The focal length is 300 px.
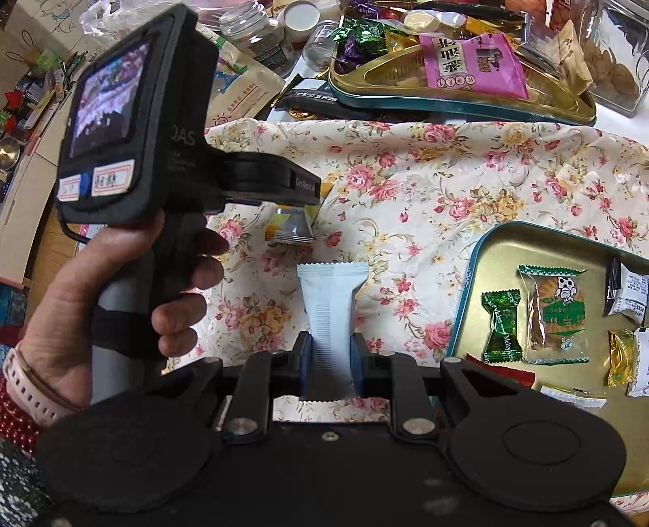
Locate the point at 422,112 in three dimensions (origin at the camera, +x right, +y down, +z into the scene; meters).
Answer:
(0.093, -0.158, 0.272)

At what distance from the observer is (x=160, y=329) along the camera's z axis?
0.120 m

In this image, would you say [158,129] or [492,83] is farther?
[492,83]

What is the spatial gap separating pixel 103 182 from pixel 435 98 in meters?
0.267

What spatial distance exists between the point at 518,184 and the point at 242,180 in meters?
0.245

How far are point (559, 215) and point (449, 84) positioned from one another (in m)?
0.161

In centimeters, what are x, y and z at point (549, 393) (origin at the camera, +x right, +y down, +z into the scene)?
(16.5, 9.6, 17.1)

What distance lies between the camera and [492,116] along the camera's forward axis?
23.8 cm

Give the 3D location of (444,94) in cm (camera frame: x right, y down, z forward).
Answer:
(10.5, -16.0, 23.5)

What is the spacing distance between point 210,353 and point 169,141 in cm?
24.4

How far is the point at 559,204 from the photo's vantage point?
222 mm

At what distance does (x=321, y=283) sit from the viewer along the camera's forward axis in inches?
5.53

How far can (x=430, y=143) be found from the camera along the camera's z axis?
0.242 meters

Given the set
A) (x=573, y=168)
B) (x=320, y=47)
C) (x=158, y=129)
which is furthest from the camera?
(x=320, y=47)

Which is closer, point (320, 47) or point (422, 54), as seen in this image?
point (422, 54)

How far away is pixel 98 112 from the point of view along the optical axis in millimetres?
81

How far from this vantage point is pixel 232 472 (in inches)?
1.68

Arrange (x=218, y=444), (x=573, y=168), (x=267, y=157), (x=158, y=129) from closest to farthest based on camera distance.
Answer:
(x=218, y=444) → (x=158, y=129) → (x=267, y=157) → (x=573, y=168)

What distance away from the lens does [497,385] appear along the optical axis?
0.071 meters

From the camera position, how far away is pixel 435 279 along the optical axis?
9.47 inches

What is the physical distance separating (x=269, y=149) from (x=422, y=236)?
6.92 inches

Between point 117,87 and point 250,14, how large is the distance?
1.073 feet

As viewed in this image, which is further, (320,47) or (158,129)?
(320,47)
